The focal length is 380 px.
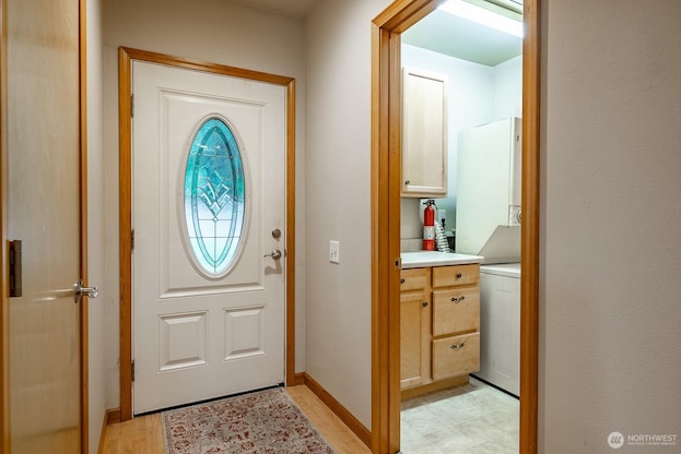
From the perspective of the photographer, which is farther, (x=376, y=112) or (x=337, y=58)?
(x=337, y=58)

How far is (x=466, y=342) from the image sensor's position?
264cm

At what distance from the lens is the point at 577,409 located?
104 centimetres

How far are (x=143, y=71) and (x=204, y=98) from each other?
36 centimetres

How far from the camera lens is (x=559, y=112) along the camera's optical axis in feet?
3.49

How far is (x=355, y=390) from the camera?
6.86 feet

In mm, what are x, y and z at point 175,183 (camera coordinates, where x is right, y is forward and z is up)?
(-1005, 2337, 263)

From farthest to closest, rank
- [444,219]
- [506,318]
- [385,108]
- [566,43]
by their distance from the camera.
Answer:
[444,219] → [506,318] → [385,108] → [566,43]

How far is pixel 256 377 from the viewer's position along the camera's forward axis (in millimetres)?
2564

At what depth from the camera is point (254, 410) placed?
2302 millimetres

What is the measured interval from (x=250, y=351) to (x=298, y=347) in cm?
34

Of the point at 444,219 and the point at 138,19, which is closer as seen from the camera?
the point at 138,19

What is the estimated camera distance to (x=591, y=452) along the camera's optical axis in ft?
3.31

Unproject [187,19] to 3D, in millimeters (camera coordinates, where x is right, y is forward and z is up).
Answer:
(-934, 2342, 1271)

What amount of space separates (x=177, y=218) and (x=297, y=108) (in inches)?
42.8

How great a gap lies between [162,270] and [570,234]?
213 cm

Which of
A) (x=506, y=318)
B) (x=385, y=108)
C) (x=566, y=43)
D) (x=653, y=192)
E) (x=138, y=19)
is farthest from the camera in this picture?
(x=506, y=318)

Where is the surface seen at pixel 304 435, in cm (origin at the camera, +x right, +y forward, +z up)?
(-19, 204, -111)

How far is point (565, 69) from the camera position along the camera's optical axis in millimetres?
1049

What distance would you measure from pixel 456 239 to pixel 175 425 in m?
2.31

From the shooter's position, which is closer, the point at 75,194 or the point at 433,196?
the point at 75,194

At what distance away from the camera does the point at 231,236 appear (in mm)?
2493

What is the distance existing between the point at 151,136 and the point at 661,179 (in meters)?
2.35
